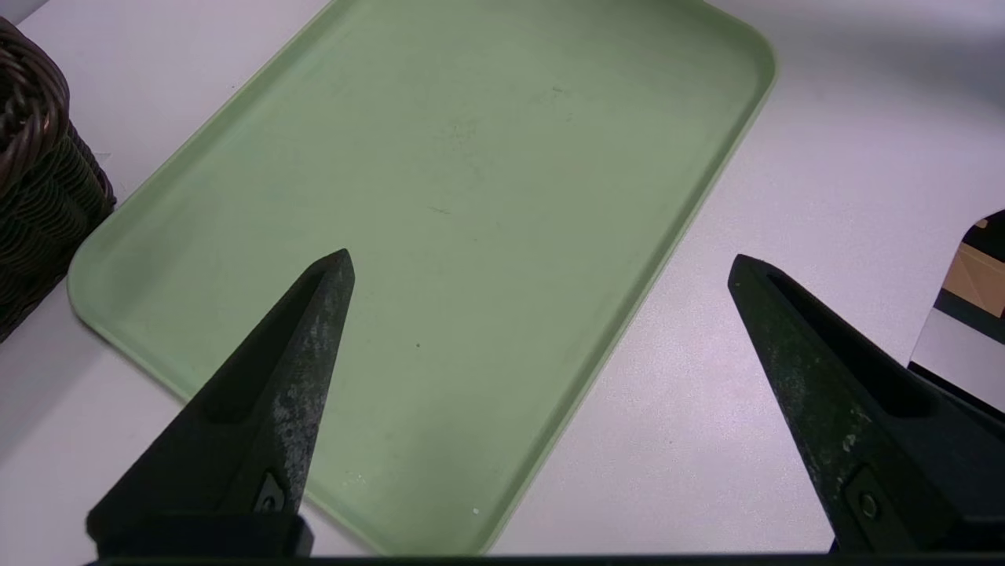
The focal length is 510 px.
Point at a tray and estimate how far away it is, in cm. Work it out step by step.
Pixel: (471, 158)
Opposite edges: (241, 89), (625, 327)
Size in the image = sqrt((625 - 241)^2 + (327 - 89)^2) = 452 px
Real size ≈ 27.1 cm
Depth = focal length * real size / size in the image = 510 * 27.1 / 452 = 30.6 cm
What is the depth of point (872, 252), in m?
0.294
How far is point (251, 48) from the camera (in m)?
0.330
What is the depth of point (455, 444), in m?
0.256
